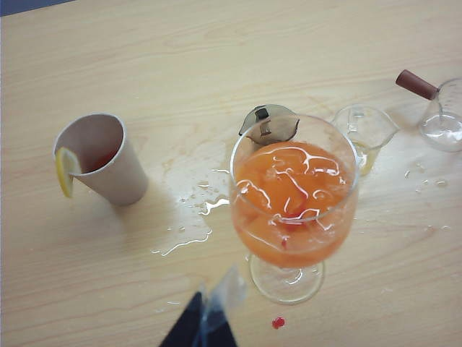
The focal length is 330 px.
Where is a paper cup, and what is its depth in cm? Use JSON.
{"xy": [112, 173], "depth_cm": 32.6}
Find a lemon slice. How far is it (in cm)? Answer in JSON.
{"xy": [68, 164], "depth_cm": 30.6}
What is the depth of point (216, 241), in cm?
35.9
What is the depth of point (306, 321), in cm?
31.0
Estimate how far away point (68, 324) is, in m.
0.33
